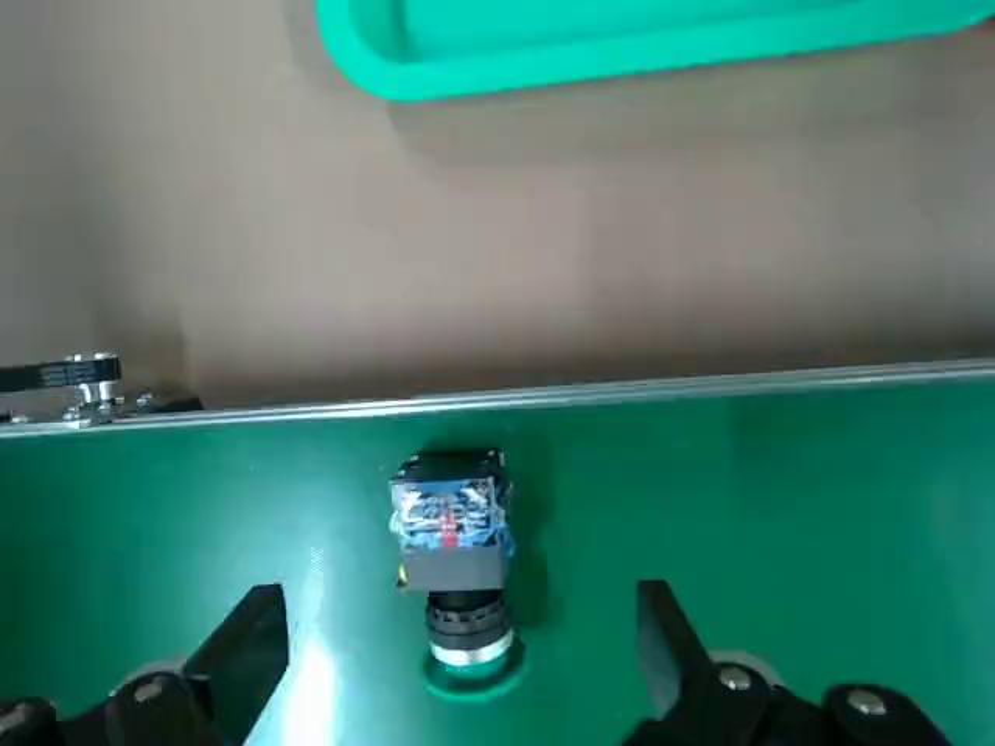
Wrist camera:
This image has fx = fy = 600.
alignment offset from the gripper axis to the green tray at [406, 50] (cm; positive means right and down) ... (-3, -18)
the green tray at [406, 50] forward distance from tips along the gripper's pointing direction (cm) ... 13
